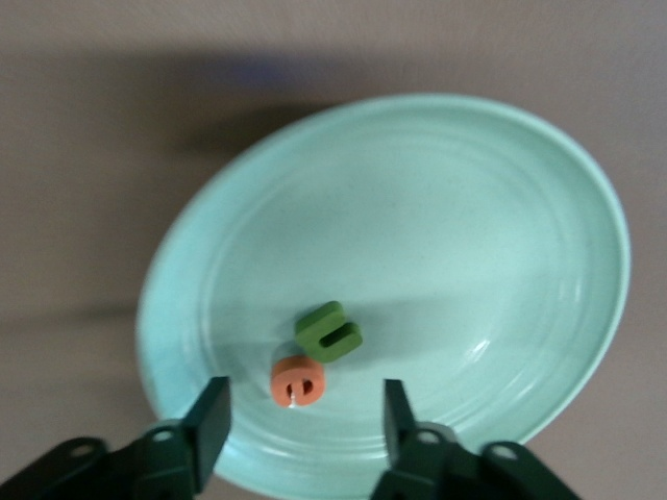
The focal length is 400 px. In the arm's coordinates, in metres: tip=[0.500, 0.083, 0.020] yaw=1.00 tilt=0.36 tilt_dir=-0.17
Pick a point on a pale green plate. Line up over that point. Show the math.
Pale green plate: at (464, 231)
Where the gripper would land: (306, 374)
Gap right in the picture ≈ 0.068 m
Gap up in the picture ≈ 0.060 m
Picture right, in the arm's axes = (cos(yaw), sin(yaw)) = (cos(1.00), sin(1.00)) = (0.540, 0.841)
Picture up, in the arm's axes = (-sin(yaw), cos(yaw)) = (-0.841, 0.540)
Move = gap right * picture right + gap up * picture up = 0.068 * (0.540, 0.841) + 0.060 * (-0.841, 0.540) = (-0.014, 0.090) m
Goal = tip + move = (0.500, 0.083) + (-0.014, 0.090) = (0.486, 0.173) m
Length of the move = sqrt((-0.014)^2 + 0.090^2) = 0.091 m
Lined up already (within 0.02 m)? 0.091 >= 0.02, so no
